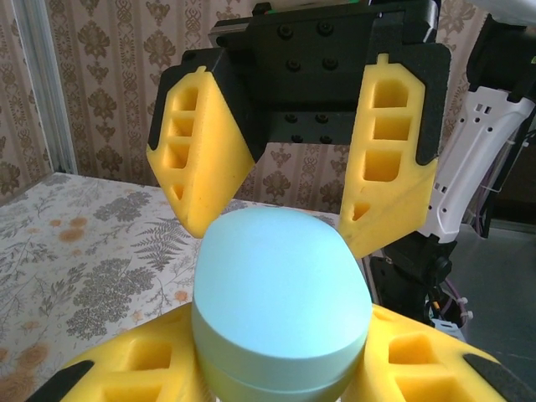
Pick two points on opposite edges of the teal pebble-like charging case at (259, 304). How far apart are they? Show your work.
Real size: about 3.7 cm
Edges: (193, 304), (371, 304)
Size in the image = 371 - 193 = 178 px
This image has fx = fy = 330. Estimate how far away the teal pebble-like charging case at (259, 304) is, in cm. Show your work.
Depth = focal length * real size / size in the image = 330 * 3.7 / 178 = 6.9 cm
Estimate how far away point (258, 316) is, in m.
0.061
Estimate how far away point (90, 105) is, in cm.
75.2
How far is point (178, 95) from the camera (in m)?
0.133
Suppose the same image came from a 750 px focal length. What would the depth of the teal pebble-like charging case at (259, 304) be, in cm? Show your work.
Depth = focal length * real size / size in the image = 750 * 3.7 / 178 = 15.6 cm
